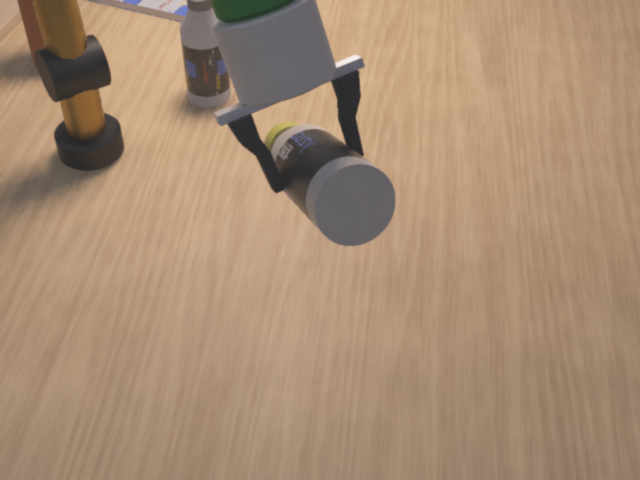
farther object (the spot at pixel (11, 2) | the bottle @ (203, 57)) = The spot at pixel (11, 2).
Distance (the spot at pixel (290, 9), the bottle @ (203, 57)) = 61 centimetres.
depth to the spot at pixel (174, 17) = 123 centimetres.
